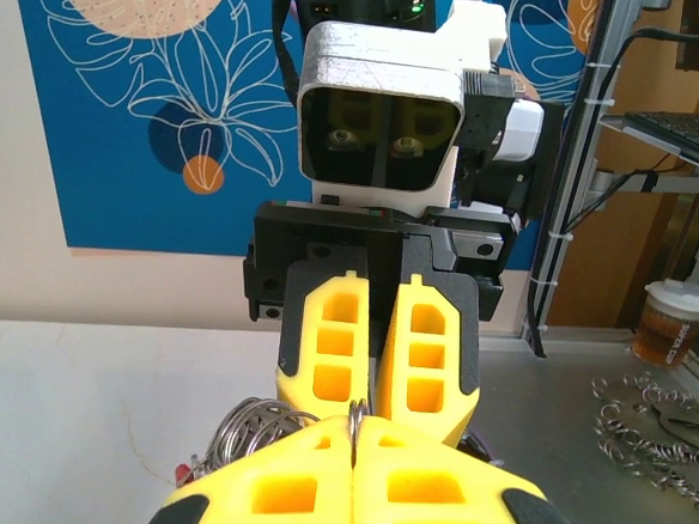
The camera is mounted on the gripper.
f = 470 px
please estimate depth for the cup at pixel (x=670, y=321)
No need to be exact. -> 75 cm
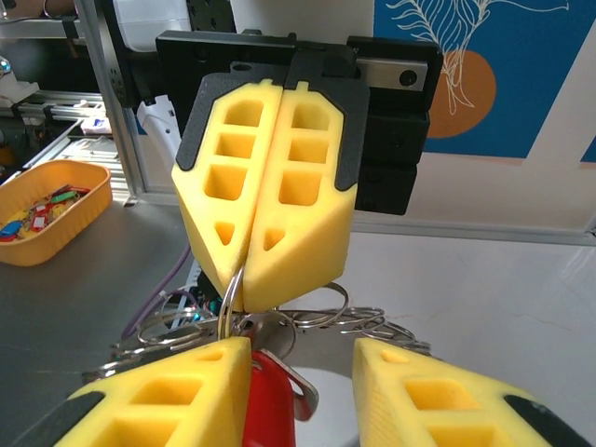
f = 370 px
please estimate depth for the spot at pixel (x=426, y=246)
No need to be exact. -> 70 cm
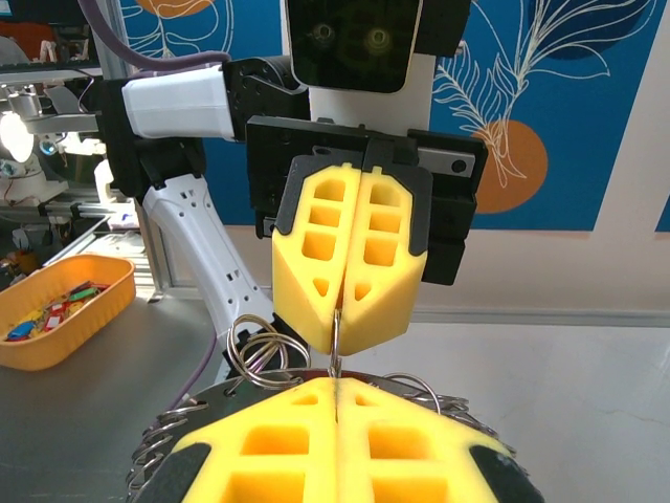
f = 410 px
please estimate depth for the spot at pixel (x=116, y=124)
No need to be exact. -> 41 cm
